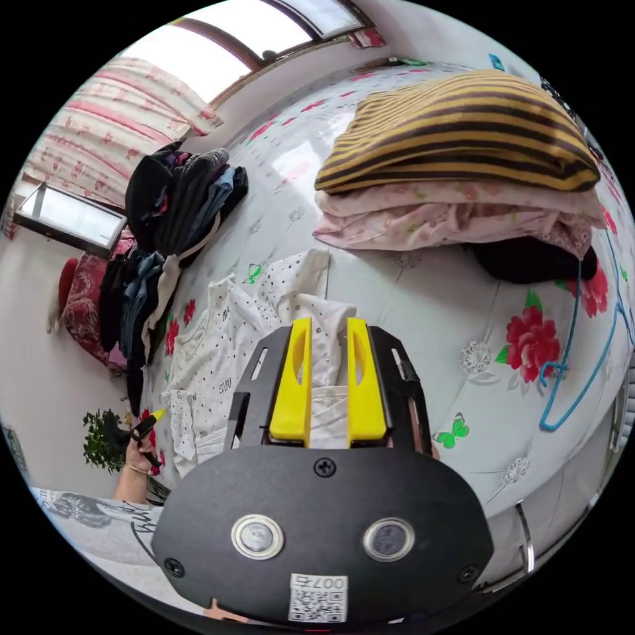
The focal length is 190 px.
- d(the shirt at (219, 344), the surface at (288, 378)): 37.7 centimeters.
